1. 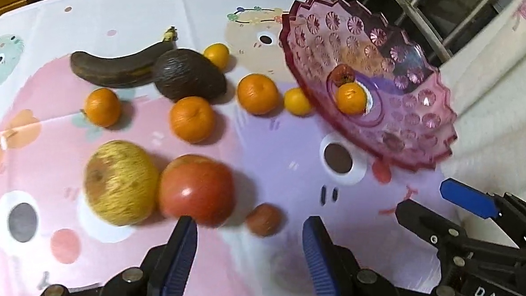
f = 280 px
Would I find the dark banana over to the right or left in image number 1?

left

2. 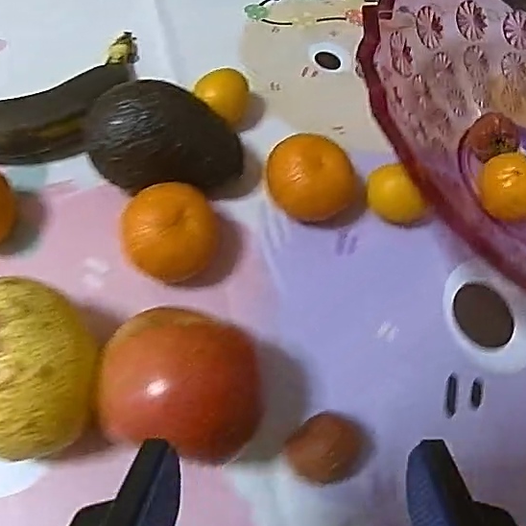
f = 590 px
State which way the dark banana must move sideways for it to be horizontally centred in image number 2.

right

